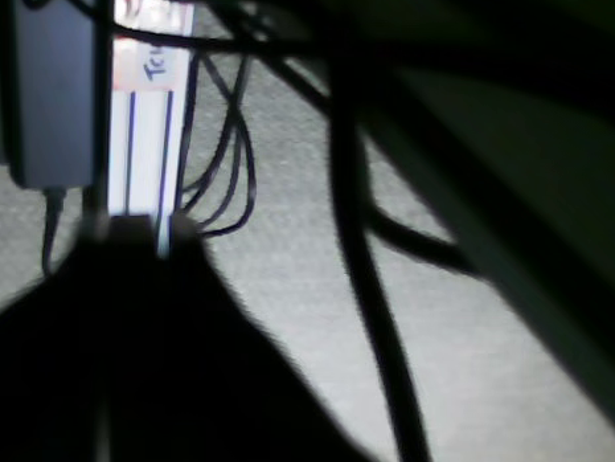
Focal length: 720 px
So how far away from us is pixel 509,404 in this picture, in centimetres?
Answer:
From the viewpoint of this photo, pixel 509,404 is 111.4 cm away.
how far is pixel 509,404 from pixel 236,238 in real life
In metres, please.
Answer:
The vector from pixel 236,238 to pixel 509,404 has a length of 0.559 m.
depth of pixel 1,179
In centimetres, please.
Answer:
The distance from the camera to pixel 1,179 is 62.5 cm.
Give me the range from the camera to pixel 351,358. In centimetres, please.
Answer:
Pixel 351,358 sits 94.3 cm from the camera.
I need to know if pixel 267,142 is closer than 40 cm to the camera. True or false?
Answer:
false
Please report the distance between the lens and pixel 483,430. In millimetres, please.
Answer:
Measured from the camera, pixel 483,430 is 1138 mm away.
